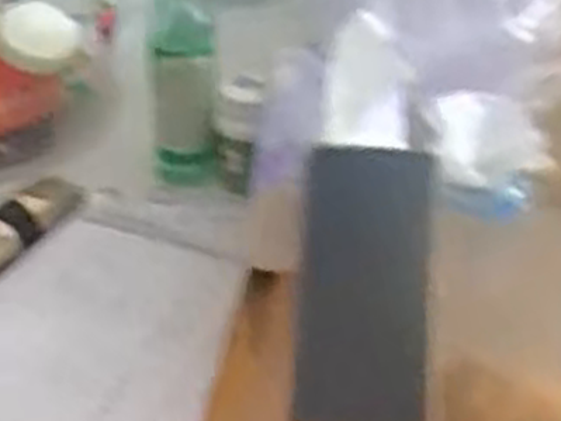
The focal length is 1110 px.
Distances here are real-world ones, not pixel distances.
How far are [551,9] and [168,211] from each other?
305 millimetres

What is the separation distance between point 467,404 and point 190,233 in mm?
302

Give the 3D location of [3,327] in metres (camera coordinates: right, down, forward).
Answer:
(-0.185, 0.078, 0.729)

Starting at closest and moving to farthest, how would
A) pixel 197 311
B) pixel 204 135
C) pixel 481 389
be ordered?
pixel 197 311 → pixel 204 135 → pixel 481 389

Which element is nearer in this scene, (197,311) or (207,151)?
(197,311)

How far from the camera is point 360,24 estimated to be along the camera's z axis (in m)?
0.689

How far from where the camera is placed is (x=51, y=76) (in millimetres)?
826

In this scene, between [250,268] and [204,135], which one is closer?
[250,268]

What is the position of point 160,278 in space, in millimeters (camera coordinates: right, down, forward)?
(-82, 46, 757)

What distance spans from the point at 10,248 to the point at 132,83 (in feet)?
0.541

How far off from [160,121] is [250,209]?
18.6 centimetres

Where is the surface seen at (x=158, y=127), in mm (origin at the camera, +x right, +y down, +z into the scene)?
(-94, -64, 849)

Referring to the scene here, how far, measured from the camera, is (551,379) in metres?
0.982

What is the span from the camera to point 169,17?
0.816 metres

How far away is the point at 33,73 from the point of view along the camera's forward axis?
0.825m

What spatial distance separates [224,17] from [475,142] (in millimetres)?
369

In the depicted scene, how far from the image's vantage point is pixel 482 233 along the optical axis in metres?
0.971

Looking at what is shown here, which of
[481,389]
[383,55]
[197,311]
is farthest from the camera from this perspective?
[481,389]

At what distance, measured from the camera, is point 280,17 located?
1.003m

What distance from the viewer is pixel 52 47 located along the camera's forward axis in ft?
2.673

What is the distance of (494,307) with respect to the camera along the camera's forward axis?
0.997 meters

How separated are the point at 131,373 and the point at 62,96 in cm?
25.0

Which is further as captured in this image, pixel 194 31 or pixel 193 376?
pixel 194 31
